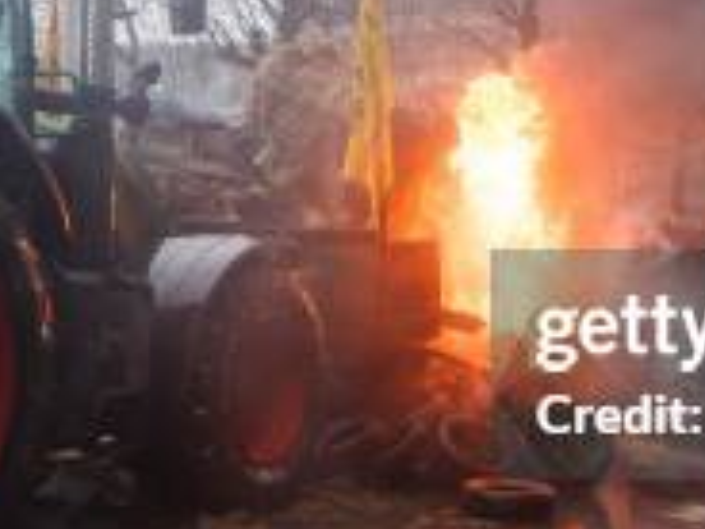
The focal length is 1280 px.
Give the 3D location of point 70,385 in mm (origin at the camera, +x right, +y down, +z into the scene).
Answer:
(-1139, 481, 5136)

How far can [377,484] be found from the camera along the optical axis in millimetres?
7887

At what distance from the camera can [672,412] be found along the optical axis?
998 centimetres

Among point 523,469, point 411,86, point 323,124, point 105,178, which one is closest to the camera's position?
point 105,178

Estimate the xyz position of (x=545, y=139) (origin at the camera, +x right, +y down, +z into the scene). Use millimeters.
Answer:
(1747, -1146, 11683)

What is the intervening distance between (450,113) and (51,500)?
5.43 m

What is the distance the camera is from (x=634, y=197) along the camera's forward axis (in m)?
13.2

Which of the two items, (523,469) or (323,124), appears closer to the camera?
(523,469)

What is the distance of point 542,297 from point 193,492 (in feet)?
10.6

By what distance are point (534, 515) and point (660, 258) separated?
336 cm

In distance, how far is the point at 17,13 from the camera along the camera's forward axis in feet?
18.9

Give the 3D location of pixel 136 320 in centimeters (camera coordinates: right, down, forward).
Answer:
(-102, 25, 596)

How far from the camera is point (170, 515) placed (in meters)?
6.67

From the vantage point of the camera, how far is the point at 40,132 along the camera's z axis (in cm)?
592

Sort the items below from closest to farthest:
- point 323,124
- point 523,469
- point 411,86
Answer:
point 523,469 → point 323,124 → point 411,86

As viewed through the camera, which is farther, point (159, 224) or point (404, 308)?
point (404, 308)

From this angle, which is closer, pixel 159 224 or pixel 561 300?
pixel 159 224

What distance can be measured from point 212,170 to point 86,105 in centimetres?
201

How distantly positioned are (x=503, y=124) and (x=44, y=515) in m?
6.11

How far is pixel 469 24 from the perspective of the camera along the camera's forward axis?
842 inches

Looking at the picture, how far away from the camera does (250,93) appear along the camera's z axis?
516 inches

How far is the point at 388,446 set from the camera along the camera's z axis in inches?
313

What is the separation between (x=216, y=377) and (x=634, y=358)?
4017 millimetres
